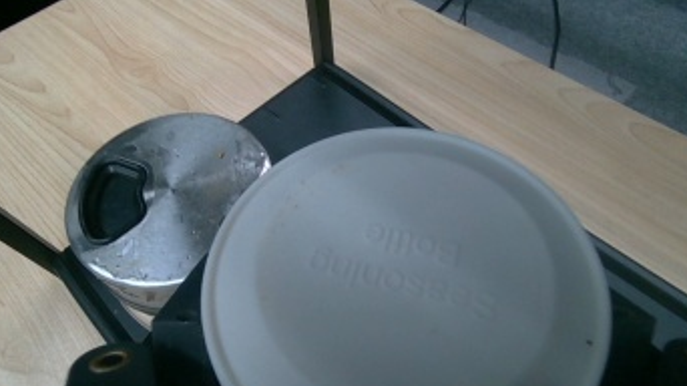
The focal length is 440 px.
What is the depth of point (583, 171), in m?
0.25
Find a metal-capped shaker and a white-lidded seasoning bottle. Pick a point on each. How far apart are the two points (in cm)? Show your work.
Metal-capped shaker: pixel (161, 200), depth ~ 10.7 cm
White-lidded seasoning bottle: pixel (404, 300), depth ~ 7.0 cm
Gap in the image plane ~ 5.7 cm
Depth gap = 10.7 - 7.0 = 3.7 cm
Total distance = sqrt(gap in the image plane**2 + depth gap**2) = sqrt(5.7**2 + 3.7**2) = 6.8 cm
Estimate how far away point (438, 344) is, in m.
0.07
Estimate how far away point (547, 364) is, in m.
0.06
